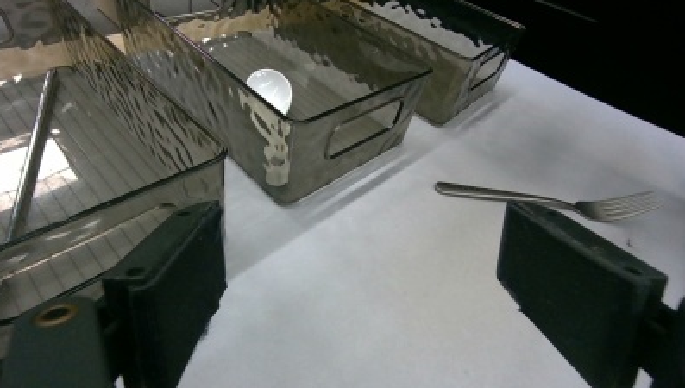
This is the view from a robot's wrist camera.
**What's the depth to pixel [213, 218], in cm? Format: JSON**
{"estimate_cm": 8.4}

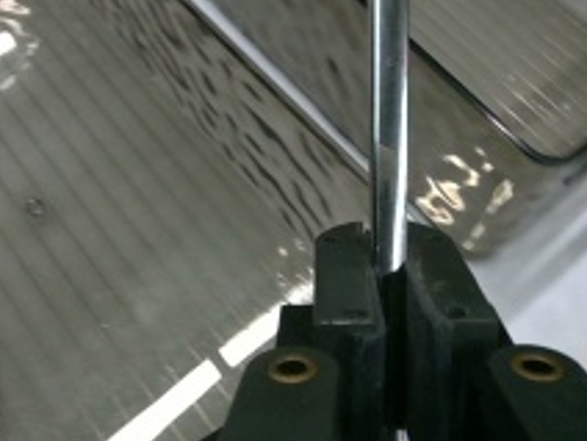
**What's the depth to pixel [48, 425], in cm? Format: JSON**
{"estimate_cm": 20.5}

